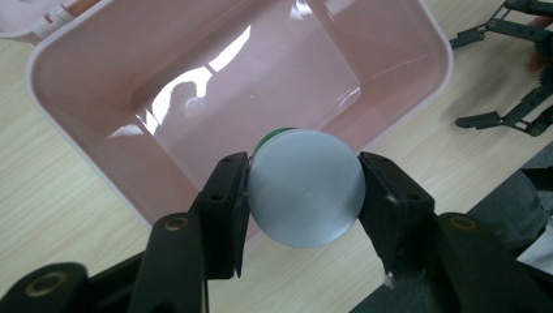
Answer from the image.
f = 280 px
1. Give me the range from the camera to the surface at (277, 116). Answer in cm. Round it.
29
2. What's the depth to the grey-capped bottle @ (307, 189), in cm? Round it.
9
3. Estimate how far from the lens the surface at (106, 125) is. Answer in cm. Round it.
20
4. i need the depth for the surface at (365, 108)
Answer in cm. Round it.
27
5. Would the surface at (501, 123) be more than 20 centimetres from the camera in this shot? (Y/N)
Y
6. Which is the more distant of the surface at (121, 158) and the surface at (248, 133)?
surface at (248, 133)
